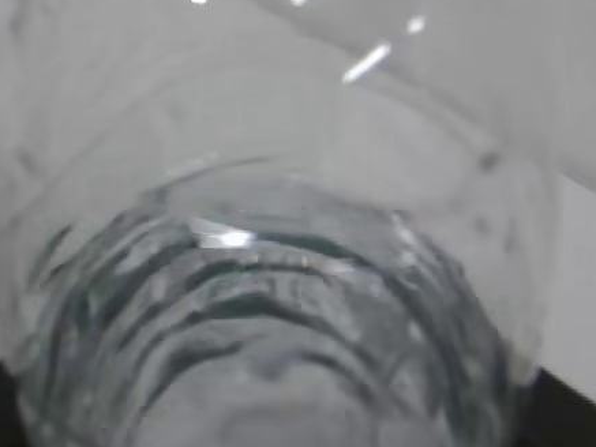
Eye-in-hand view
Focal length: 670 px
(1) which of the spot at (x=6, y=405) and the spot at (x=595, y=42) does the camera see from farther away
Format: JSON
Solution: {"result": "spot at (x=595, y=42)"}
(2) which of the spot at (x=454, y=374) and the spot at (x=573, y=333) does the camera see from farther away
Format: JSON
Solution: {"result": "spot at (x=573, y=333)"}
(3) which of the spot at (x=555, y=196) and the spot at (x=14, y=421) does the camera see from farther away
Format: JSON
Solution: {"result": "spot at (x=555, y=196)"}
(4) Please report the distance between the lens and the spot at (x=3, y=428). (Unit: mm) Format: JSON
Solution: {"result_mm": 75}
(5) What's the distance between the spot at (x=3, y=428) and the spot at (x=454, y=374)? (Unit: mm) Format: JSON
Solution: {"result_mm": 57}
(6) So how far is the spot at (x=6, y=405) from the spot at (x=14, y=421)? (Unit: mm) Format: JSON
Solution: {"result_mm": 4}
